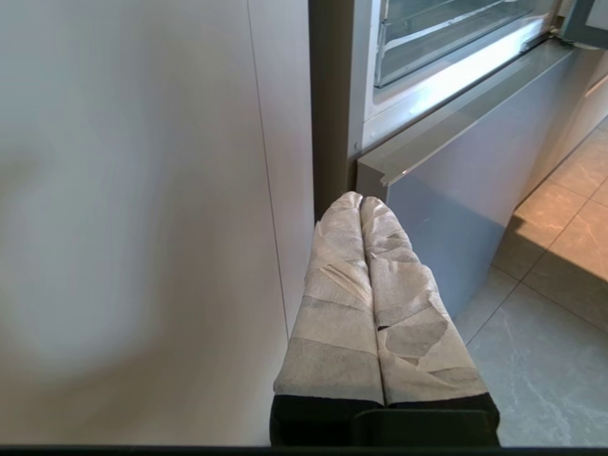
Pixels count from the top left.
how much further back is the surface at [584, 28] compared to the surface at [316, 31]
Around 11.1in.
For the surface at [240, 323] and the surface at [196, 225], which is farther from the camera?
The surface at [240, 323].
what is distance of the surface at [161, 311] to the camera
Around 16.8in.
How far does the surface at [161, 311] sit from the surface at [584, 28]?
Around 31.7in.
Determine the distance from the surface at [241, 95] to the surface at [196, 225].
Around 5.0in.
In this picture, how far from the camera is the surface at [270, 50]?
Around 14.0in.
